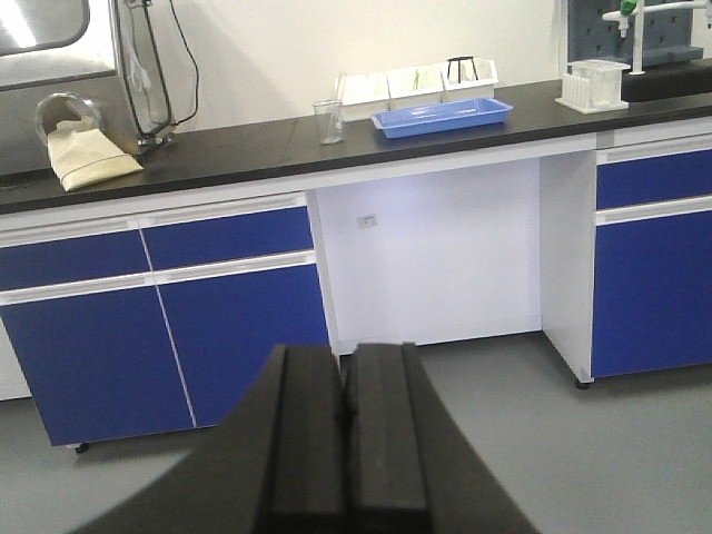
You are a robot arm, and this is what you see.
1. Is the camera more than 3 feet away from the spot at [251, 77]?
yes
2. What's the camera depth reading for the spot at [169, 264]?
It's 4.2 feet away.
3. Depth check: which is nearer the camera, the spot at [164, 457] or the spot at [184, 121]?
The spot at [164, 457] is in front.
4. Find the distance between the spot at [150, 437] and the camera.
5.1 feet, roughly.
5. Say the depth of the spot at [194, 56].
Around 5.9 feet.
